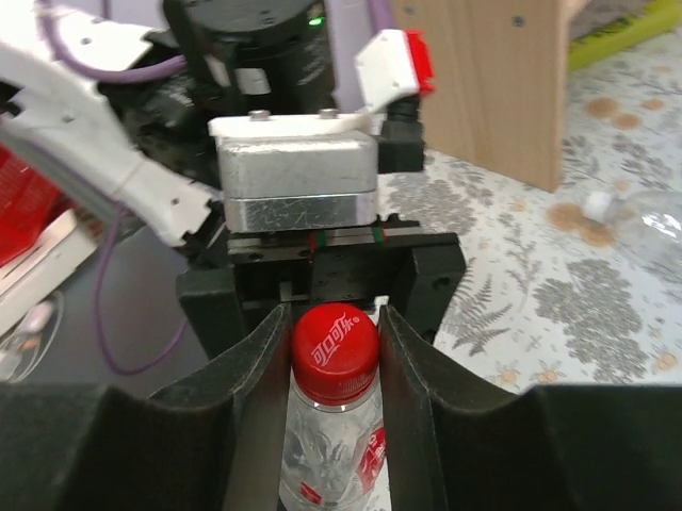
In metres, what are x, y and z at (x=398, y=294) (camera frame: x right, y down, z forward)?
(0.025, 0.015, 0.186)

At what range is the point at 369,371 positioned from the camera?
13.5cm

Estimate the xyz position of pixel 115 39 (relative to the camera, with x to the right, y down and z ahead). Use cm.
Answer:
(-13.9, -13.6, 25.6)

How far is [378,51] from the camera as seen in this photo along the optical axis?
118 mm

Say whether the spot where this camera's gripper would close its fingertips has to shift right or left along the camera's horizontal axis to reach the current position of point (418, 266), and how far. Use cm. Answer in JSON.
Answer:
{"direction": "right", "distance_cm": 3.1}

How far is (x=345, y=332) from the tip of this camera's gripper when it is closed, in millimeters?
12

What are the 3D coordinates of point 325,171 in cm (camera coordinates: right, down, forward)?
(-0.4, -2.3, 10.9)

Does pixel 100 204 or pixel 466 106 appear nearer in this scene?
pixel 466 106

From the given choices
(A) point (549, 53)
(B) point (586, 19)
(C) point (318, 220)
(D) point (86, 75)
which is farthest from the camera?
(B) point (586, 19)

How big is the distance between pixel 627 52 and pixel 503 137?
0.268m

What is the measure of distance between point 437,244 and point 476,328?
0.979ft

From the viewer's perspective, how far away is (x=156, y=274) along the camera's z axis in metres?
0.686

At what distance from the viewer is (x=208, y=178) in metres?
0.252

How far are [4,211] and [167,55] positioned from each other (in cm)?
69.8

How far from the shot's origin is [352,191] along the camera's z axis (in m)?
0.112

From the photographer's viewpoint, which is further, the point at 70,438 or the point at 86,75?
the point at 86,75

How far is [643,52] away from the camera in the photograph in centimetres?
56.0

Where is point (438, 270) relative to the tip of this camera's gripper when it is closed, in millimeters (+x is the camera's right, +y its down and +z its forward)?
(39, -15, 13)

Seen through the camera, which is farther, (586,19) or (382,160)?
(586,19)

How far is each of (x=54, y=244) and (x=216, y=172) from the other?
67.3 cm

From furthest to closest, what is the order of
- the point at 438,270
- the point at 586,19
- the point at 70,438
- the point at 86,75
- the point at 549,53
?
the point at 586,19 > the point at 549,53 > the point at 86,75 > the point at 438,270 > the point at 70,438

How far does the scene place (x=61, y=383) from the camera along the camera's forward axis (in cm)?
62.5

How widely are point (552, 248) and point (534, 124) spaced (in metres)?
0.134

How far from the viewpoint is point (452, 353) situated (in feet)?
1.413

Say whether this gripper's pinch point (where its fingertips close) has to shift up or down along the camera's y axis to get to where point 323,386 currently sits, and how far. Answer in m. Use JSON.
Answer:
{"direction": "down", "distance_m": 0.022}

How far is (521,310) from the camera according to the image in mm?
429

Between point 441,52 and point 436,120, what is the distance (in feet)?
0.357
